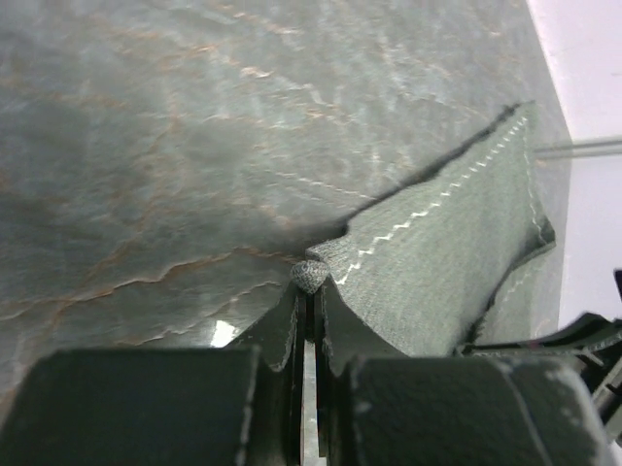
Operator: Estimate the camera's range to the spot at pixel (592, 98). (Unit: millimeters)
Robot: 643
Operator: The spot at pixel (339, 351) and the spot at pixel (592, 98): distance, in millimeters?
Robot: 777
Operator: What's nearer the camera in this picture, the spot at pixel (108, 159) or the spot at pixel (346, 93)?
Robot: spot at pixel (108, 159)
